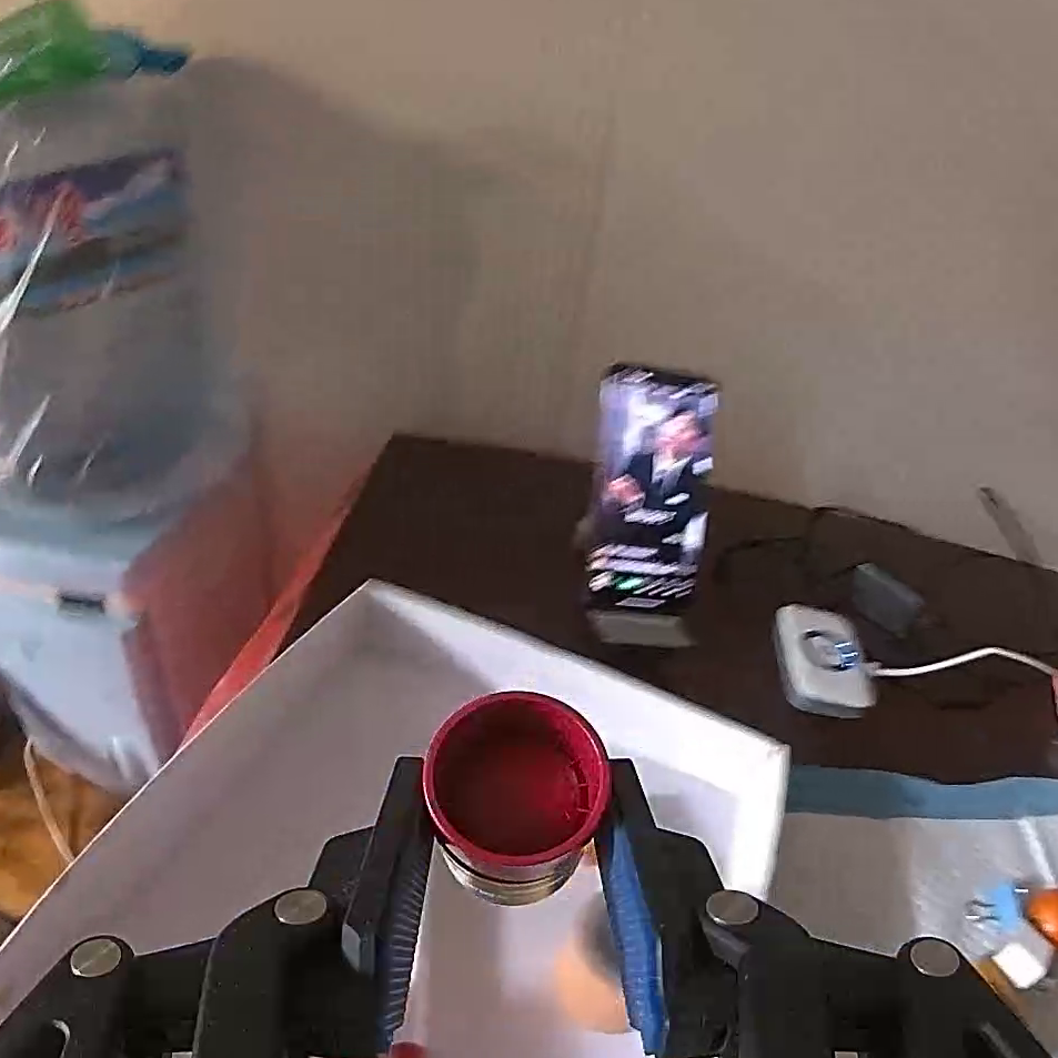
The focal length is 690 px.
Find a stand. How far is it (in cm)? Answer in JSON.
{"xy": [641, 630], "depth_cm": 43.6}
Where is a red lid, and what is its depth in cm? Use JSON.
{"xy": [516, 784], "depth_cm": 11.3}
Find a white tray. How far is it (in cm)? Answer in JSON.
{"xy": [753, 773], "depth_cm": 34.3}
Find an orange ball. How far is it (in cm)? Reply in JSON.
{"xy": [1055, 912], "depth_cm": 26.8}
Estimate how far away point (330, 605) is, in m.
0.437
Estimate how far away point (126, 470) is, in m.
0.510
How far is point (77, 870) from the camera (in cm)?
22.5
